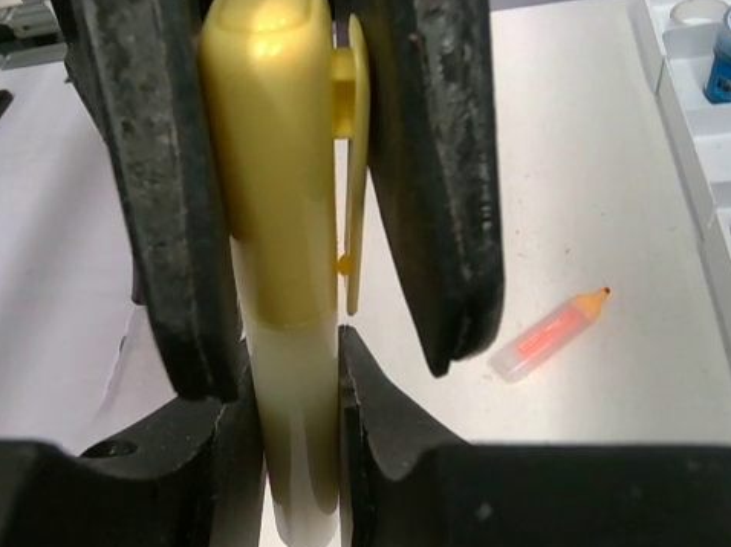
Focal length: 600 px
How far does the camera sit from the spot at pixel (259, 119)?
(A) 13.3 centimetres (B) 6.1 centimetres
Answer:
B
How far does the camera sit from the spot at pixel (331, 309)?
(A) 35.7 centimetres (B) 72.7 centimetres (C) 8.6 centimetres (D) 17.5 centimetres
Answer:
C
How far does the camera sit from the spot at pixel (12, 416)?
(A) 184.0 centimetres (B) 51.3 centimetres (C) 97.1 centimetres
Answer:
B
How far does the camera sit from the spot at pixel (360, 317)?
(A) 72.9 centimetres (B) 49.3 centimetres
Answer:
B
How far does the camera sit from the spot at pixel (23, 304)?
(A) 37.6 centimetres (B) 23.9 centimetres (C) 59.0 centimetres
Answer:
C
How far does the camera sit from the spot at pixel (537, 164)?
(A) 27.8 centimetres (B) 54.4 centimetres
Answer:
B
